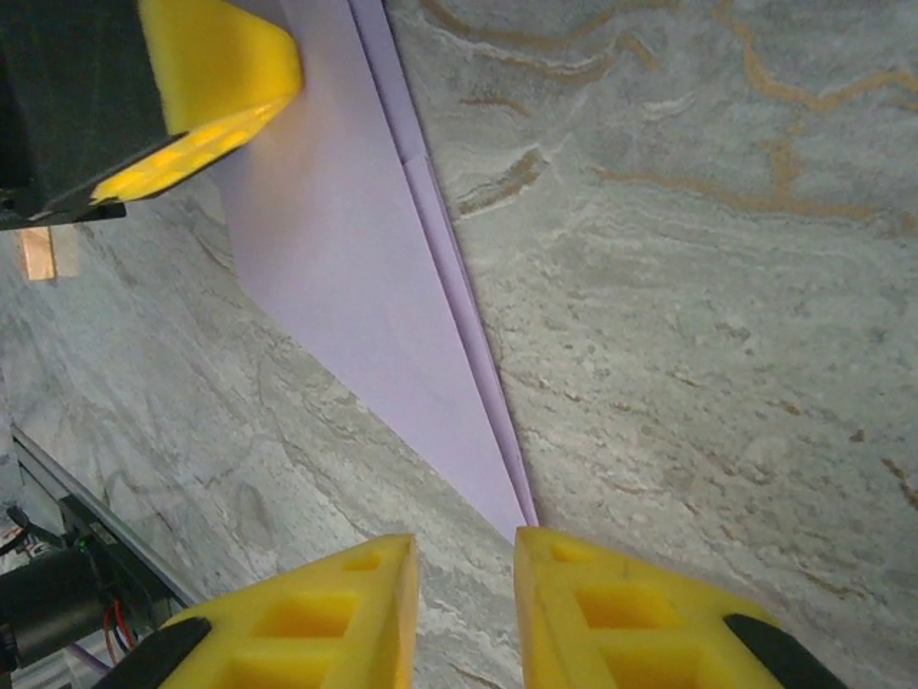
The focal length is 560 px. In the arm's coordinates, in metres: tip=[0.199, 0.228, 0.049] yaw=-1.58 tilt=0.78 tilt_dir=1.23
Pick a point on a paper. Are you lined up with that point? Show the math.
Paper: at (346, 250)
Where the gripper would land if it went straight down: (580, 484)
Offset right in the picture ≈ -0.073 m
Offset up in the picture ≈ 0.048 m
Picture right, in the arm's axes = (cos(yaw), sin(yaw)) = (cos(-1.58), sin(-1.58)) = (-0.009, -1.000)
Picture up, in the arm's axes = (-sin(yaw), cos(yaw)) = (1.000, -0.009)
Move = offset right × picture right + offset up × picture up = -0.073 × (-0.009, -1.000) + 0.048 × (1.000, -0.009) = (0.049, 0.073) m
Goal = tip + move = (0.199, 0.228) + (0.049, 0.073) = (0.248, 0.301) m
Distance to move = √(0.049² + 0.073²) = 0.088 m
Lined up (within 0.02 m)? 0.088 ≥ 0.02, so no
